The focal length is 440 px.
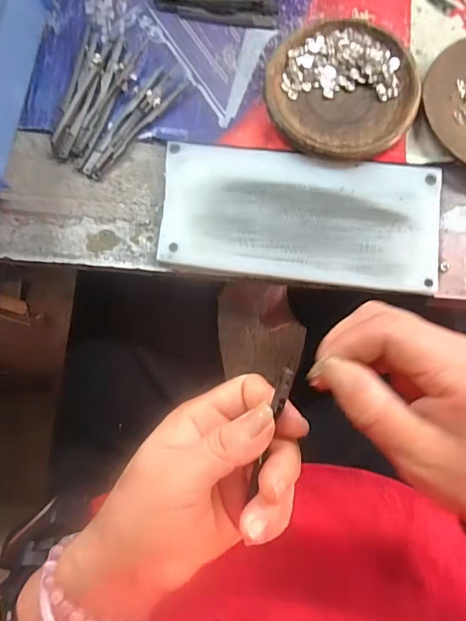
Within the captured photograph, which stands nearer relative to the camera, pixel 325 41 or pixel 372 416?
pixel 372 416

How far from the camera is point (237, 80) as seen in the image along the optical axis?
0.34m

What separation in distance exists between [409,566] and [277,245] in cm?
27.8

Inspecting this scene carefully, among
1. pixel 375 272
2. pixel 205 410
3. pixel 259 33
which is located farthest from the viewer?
pixel 259 33

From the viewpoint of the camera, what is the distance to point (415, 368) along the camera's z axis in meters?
0.19

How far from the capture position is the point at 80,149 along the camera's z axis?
0.33m

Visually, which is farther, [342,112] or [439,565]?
[439,565]

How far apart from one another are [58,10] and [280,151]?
0.710ft

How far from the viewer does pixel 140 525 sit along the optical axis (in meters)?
0.20

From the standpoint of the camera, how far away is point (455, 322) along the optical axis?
961 millimetres

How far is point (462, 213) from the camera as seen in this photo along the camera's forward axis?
326mm

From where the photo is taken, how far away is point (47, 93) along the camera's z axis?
0.34 m

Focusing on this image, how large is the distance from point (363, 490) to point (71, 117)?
15.51 inches

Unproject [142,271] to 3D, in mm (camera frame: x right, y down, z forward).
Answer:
(-65, -28, 320)

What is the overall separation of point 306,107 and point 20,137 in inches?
8.56

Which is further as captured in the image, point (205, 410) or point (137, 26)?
point (137, 26)

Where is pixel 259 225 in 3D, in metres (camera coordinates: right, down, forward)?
(0.019, -0.060, 0.314)

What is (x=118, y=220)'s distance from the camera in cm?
32.4

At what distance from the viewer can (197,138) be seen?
33.3cm

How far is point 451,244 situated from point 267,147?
5.98 inches

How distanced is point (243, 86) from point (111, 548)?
32.4 cm

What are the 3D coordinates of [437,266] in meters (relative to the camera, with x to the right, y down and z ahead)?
(0.144, -0.031, 0.311)

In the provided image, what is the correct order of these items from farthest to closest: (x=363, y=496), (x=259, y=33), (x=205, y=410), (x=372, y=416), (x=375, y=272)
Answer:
(x=363, y=496) → (x=259, y=33) → (x=375, y=272) → (x=205, y=410) → (x=372, y=416)
